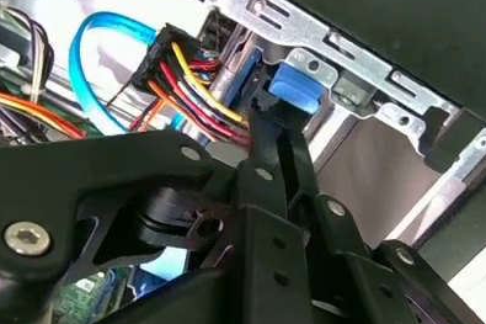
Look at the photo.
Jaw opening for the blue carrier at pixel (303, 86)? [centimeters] That'd be about 1.0 cm.
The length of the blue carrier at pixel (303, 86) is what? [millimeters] I'd put the blue carrier at pixel (303, 86) at 17 mm.
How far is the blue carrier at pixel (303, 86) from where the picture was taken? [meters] About 0.156 m from the camera.
